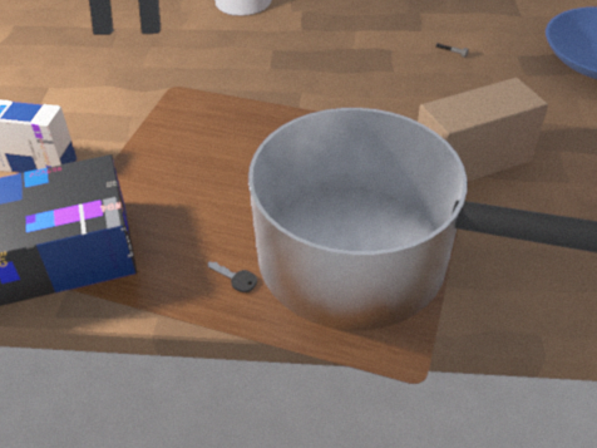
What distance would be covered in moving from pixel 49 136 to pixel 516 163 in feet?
1.49

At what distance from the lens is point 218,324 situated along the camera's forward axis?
55.8 cm

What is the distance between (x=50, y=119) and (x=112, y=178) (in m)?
0.11

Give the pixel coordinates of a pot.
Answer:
[391, 205]

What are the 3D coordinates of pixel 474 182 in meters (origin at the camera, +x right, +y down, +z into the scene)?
(0.171, -0.041, 0.671)

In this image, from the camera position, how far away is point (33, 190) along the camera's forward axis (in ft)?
1.90

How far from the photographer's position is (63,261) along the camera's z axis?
1.830 feet

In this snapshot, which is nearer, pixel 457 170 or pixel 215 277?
pixel 457 170

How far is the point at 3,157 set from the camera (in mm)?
676

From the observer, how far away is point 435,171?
590 millimetres

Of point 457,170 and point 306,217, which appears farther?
point 306,217

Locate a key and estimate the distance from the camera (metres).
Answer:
[237,279], 0.586 metres

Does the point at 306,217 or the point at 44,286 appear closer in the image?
the point at 44,286

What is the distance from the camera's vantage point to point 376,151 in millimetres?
625

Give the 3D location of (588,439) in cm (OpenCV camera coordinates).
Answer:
(58.2, 43.2, 142.2)

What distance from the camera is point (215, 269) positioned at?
0.59m

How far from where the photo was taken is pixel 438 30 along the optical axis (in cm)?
86.5

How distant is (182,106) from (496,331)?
1.366ft

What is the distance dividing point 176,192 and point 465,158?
278mm

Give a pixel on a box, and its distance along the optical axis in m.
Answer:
(20, 136), 0.649 m
